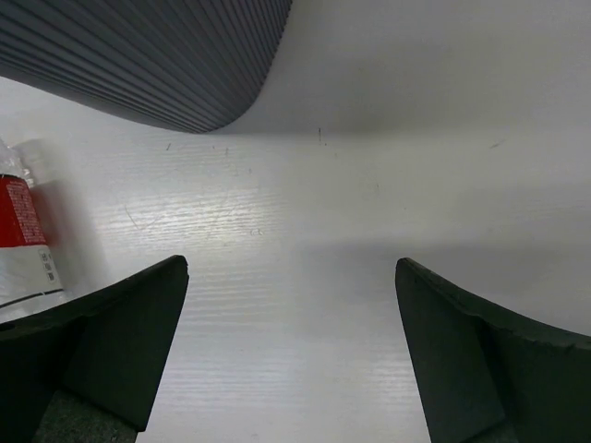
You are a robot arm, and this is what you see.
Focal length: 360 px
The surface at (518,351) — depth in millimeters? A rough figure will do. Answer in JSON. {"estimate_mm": 64}
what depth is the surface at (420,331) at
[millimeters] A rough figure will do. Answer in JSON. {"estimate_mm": 116}
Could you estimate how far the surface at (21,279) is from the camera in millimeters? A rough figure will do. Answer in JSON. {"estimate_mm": 242}
